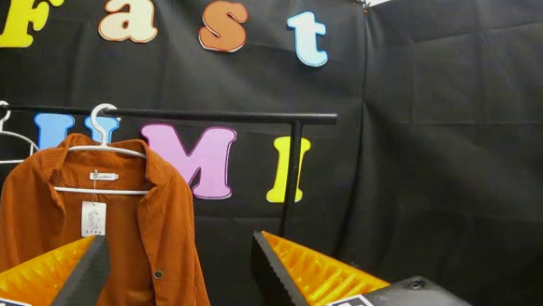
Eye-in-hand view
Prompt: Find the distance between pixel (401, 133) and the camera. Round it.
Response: 1.26m

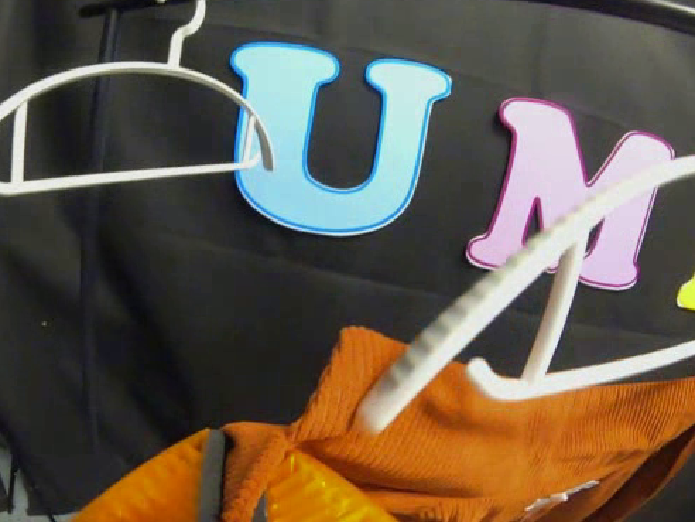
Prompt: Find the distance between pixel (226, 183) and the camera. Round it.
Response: 0.67m

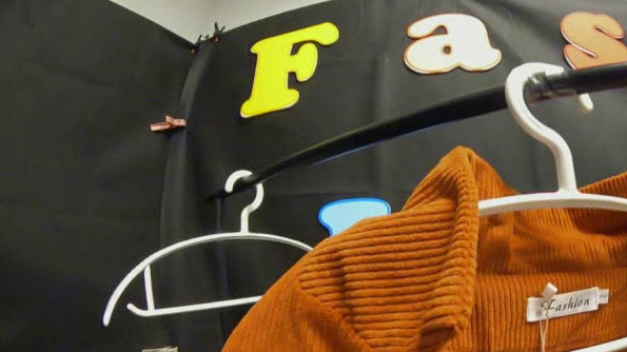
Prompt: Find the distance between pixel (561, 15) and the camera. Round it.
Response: 0.64m

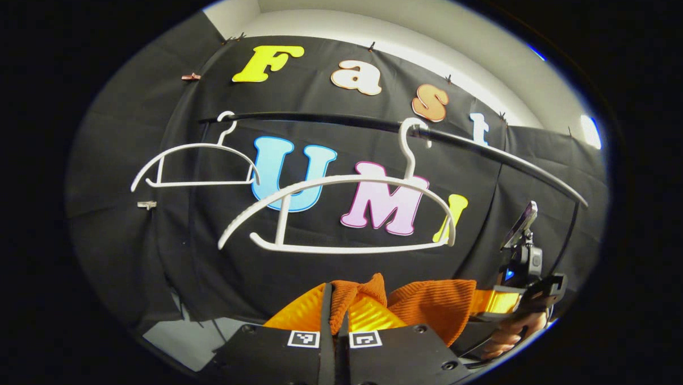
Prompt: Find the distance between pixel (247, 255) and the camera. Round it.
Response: 0.70m

